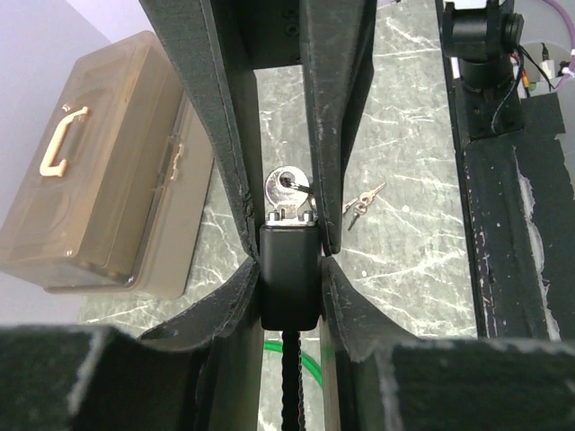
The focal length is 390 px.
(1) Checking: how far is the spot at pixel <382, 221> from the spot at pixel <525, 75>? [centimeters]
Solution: About 28.5 centimeters, straight-line.
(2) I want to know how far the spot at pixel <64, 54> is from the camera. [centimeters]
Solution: Looks like 80.8 centimeters.
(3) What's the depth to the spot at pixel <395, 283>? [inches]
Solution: Roughly 19.4 inches.
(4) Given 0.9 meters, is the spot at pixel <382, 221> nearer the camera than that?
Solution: yes
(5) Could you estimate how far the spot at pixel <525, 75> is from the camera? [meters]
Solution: Estimated at 0.519 meters.
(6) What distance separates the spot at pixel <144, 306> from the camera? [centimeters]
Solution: Somewhere near 68.9 centimeters.
